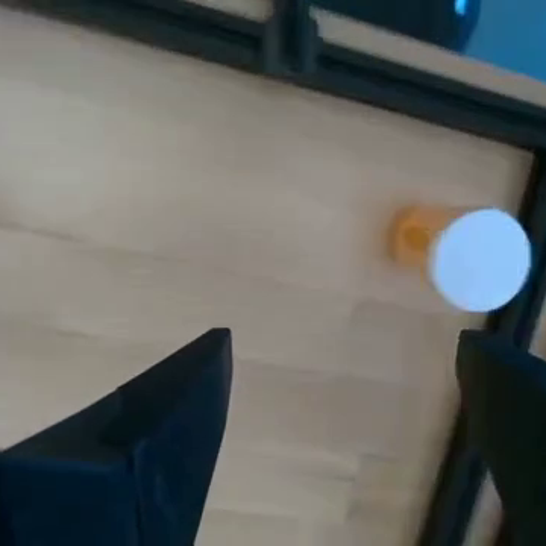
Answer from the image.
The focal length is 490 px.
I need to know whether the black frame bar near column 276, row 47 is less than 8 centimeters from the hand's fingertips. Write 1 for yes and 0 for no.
0
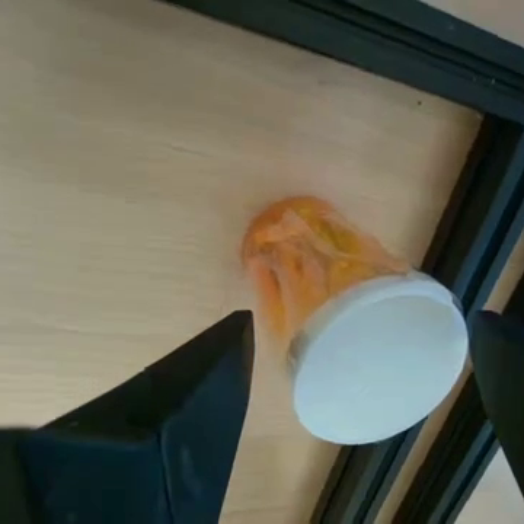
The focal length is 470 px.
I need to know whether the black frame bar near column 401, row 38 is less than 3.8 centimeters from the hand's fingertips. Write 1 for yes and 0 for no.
0
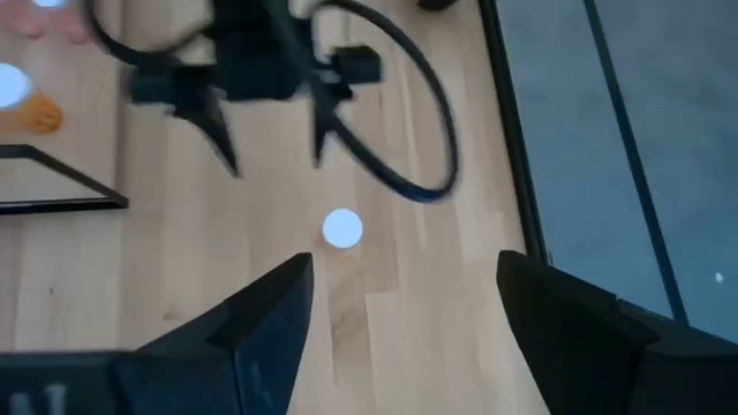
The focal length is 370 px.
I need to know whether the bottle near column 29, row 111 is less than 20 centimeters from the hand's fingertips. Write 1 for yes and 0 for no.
0
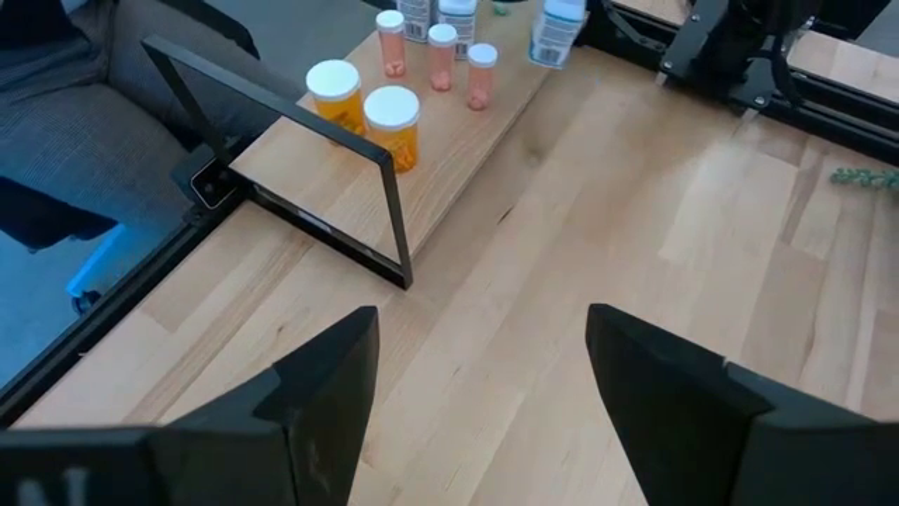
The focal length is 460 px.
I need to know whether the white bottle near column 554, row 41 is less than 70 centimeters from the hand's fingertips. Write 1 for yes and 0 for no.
1
